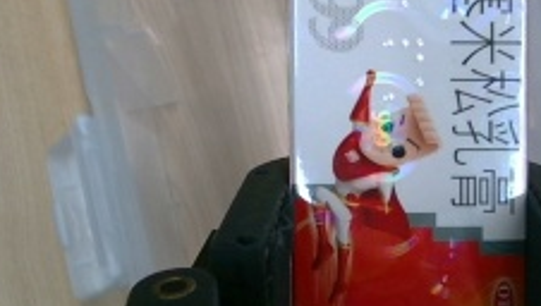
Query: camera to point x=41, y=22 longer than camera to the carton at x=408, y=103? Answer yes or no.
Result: Yes
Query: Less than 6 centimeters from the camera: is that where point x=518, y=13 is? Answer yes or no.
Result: No
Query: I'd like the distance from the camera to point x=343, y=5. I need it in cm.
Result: 8.9 centimeters
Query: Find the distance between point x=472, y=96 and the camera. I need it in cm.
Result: 8.5 centimeters
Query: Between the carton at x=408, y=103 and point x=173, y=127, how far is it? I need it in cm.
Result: 23.6 centimeters
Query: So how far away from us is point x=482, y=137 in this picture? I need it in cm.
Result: 8.4 centimeters
